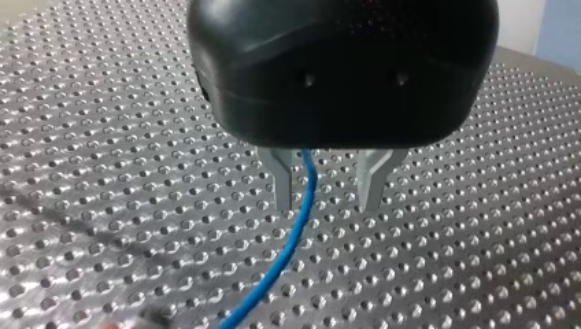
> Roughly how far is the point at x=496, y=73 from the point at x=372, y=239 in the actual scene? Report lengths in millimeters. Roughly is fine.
371 millimeters.
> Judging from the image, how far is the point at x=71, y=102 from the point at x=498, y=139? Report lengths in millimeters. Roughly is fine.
411 millimeters.
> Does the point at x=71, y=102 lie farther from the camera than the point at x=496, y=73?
Nope.
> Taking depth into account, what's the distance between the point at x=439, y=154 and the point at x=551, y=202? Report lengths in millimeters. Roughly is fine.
106 millimeters.
